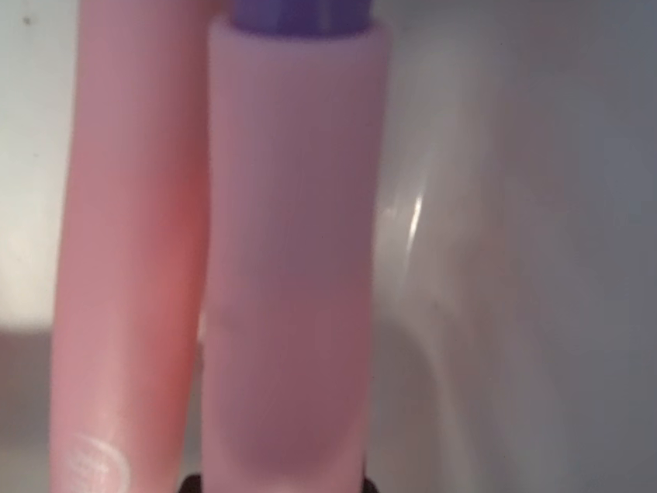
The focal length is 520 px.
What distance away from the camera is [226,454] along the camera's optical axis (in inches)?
2.72

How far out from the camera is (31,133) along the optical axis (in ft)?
0.259

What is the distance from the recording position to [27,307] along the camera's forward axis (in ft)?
0.338

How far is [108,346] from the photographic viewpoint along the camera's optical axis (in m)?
0.074

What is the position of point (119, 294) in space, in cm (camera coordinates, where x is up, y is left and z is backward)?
(-0.6, 2.9, -7.0)

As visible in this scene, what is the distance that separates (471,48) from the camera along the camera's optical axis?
7.4cm

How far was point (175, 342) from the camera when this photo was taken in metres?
0.078

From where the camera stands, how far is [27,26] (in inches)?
2.71

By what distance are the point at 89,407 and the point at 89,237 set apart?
0.094ft

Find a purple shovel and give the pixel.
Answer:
(288, 262)

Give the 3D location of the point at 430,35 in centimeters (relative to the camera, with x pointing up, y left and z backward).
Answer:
(2.7, -1.3, -7.3)

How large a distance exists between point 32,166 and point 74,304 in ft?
0.087

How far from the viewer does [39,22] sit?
0.225 ft
